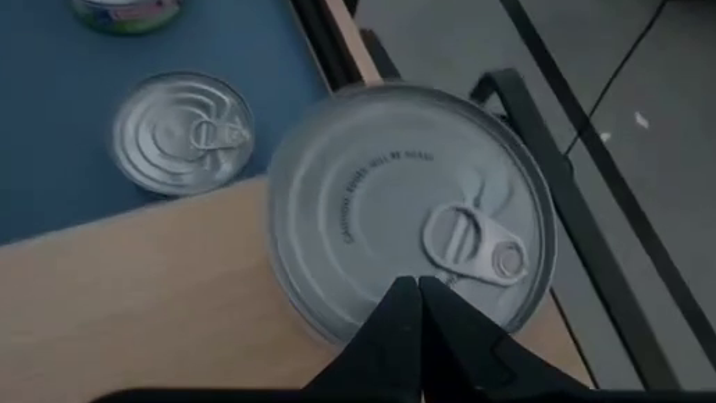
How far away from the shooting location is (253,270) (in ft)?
0.491

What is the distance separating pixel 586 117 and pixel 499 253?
4.950 feet

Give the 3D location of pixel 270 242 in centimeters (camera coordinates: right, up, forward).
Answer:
(-2.3, -1.1, 12.1)

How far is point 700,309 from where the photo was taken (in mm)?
1264

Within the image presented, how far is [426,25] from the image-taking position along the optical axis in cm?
147.4

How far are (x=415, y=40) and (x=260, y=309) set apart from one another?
4.670ft

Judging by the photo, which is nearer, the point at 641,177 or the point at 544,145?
the point at 544,145

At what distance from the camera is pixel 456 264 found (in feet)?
0.417

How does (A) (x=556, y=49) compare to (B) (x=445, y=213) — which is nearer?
(B) (x=445, y=213)

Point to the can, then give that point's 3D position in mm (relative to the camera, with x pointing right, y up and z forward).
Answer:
(409, 210), at (15, -3, 130)

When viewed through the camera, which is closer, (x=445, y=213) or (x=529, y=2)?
(x=445, y=213)

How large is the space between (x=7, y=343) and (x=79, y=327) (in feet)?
0.061

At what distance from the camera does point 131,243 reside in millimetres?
146

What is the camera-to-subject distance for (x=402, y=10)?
1481 mm

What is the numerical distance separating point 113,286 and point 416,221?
95 mm

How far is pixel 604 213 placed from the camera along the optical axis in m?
1.334

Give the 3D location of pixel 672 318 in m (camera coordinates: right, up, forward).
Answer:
(0.894, -0.334, 1.244)

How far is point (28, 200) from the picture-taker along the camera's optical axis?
0.283 meters
